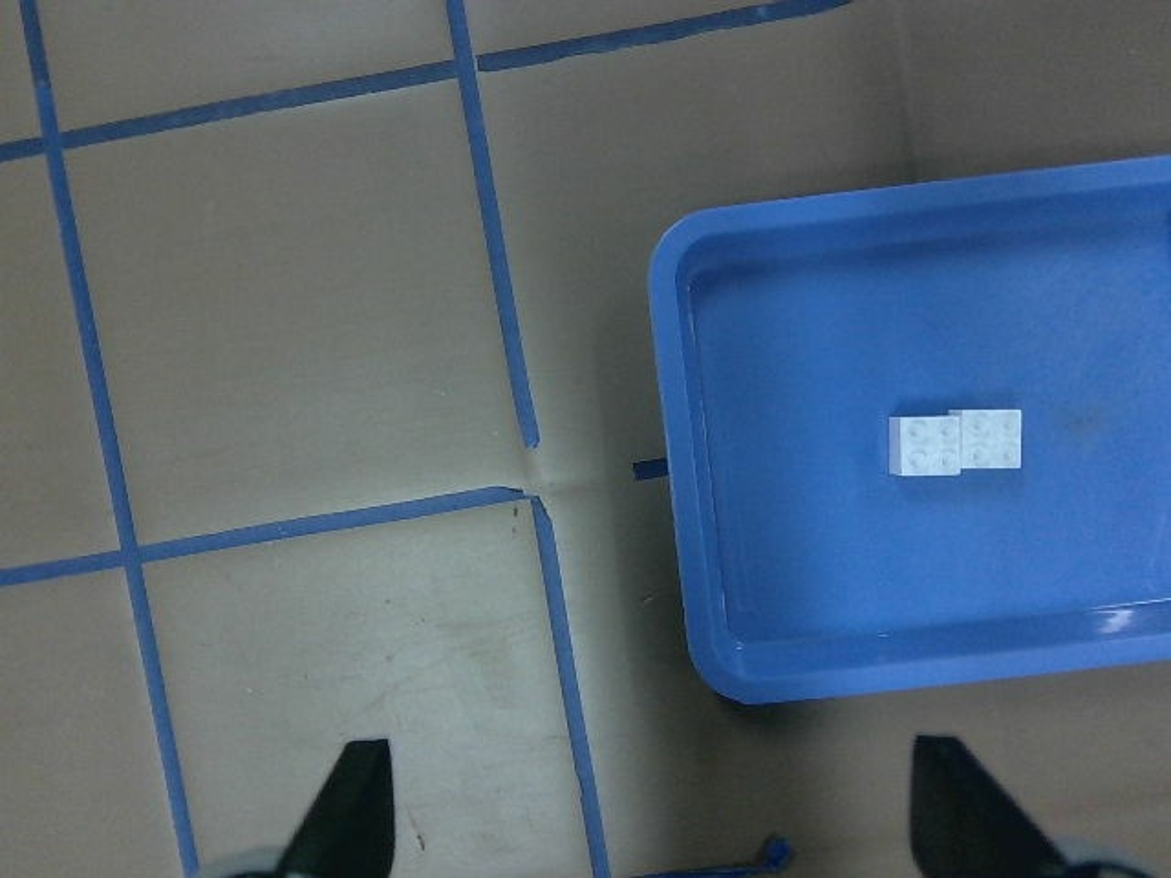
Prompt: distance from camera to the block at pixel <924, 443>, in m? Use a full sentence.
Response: In this image, the depth of the block at pixel <924, 443> is roughly 0.458 m.

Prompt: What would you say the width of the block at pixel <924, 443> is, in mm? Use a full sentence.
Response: Side to side, the width of the block at pixel <924, 443> is about 36 mm.

